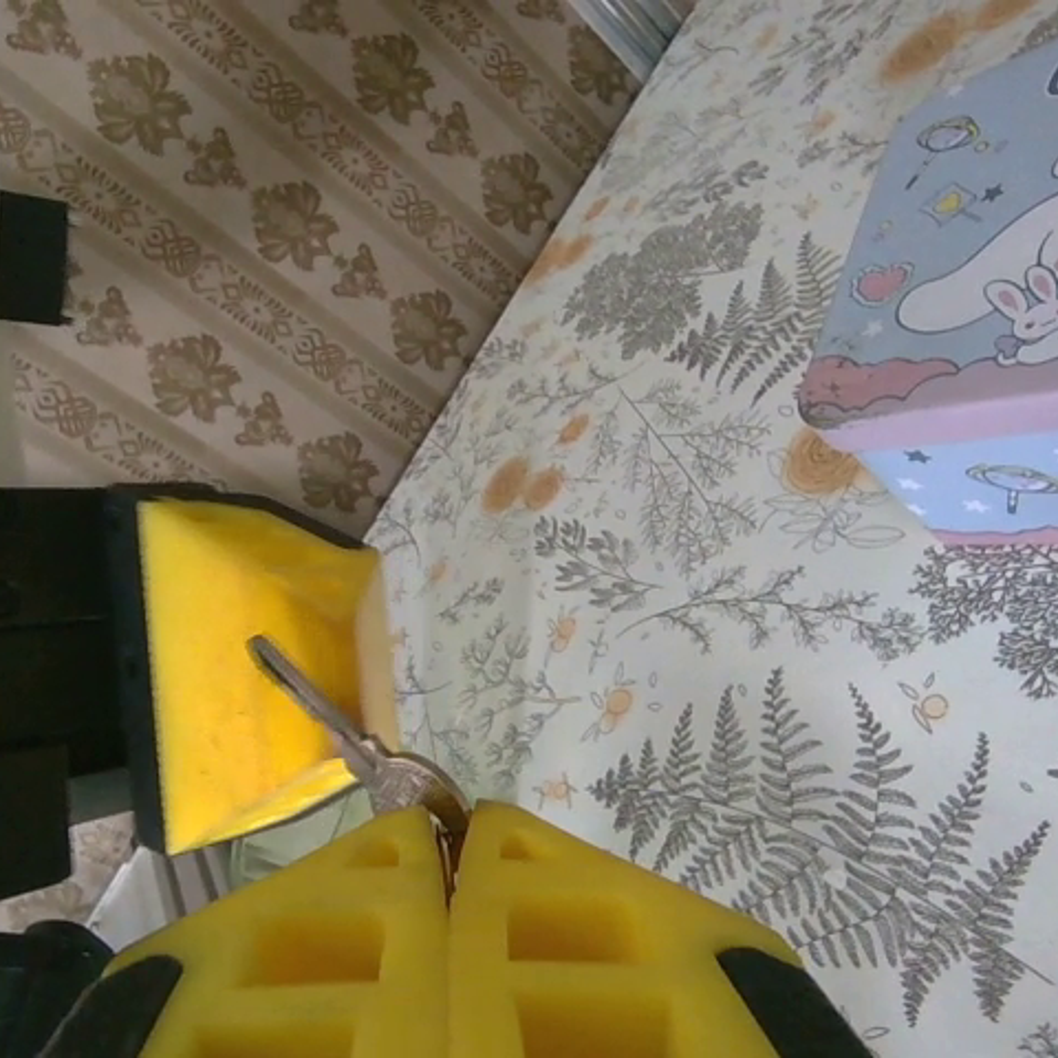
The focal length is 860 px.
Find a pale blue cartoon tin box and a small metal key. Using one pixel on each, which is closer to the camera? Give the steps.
Pale blue cartoon tin box: at (970, 369), depth ≈ 21.1 cm
Small metal key: at (397, 781), depth ≈ 9.6 cm
Compare the depths: 9.6 < 21.1
Closer: small metal key
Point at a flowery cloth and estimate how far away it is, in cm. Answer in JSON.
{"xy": [682, 640], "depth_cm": 34.5}
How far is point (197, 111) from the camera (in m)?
0.623
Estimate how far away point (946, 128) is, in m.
0.262
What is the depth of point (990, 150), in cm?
24.3
